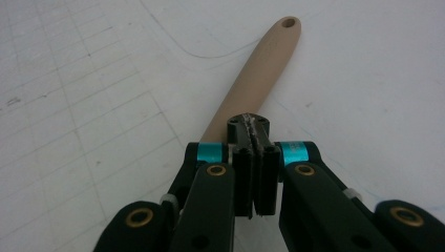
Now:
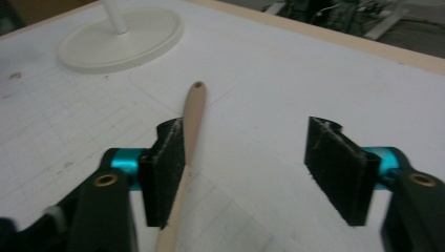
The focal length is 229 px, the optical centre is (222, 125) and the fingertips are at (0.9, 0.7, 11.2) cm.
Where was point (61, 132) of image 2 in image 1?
[20, 51]
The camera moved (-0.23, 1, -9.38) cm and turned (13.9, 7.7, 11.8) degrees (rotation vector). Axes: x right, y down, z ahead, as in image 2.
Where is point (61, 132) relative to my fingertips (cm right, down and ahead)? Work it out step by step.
Same point in image 1: (20, 51)
Lens distortion: small
Corrected for the turn = (20, 51) rotated by (-13.9, -7.7, -11.8) degrees = (-42, 153)
Parallax in x = -42 - 61 = -103 px
Pixels from centre = -42 - 222 = -264 px
Depth = (focal length * move right - pixels from centre * move ahead) / parallax = (229 * (-0.23) - (-264) * (-9.38)) / (-103) = (-52.67 - 2476.32) / (-103) = -2528.99 / (-103) = 24.6 cm
Right of the camera ≈ -17.5 cm
Down from the camera ≈ 0.8 cm
Offset = (right, down, depth) - fingertips = (-17.5, 0.8, 24.6) - (0.9, 0.7, 11.2) = (-18.4, 0.1, 13.4) cm
Between the fingers? no
